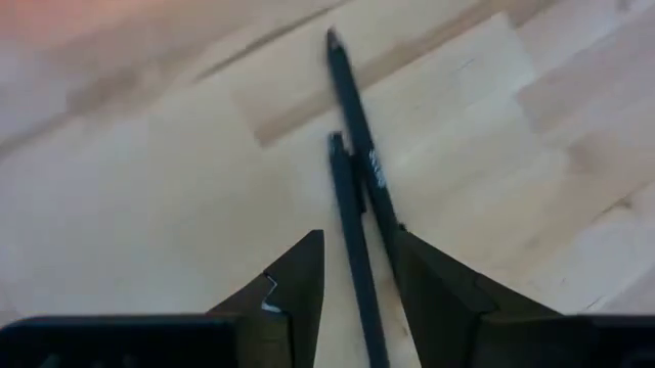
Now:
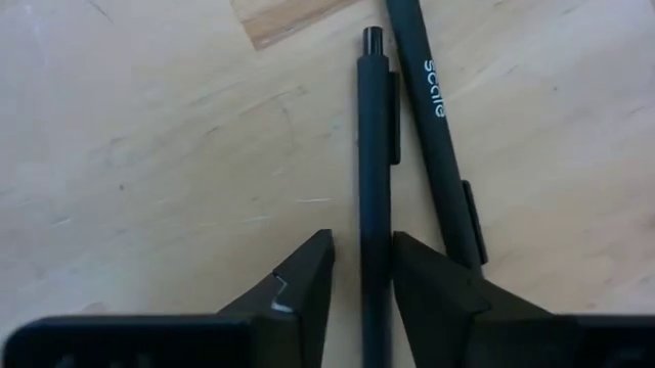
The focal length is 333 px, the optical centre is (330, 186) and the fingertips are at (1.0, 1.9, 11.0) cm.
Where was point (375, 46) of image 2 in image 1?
[337, 144]
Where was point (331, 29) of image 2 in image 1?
[309, 132]
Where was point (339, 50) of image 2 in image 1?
[315, 145]
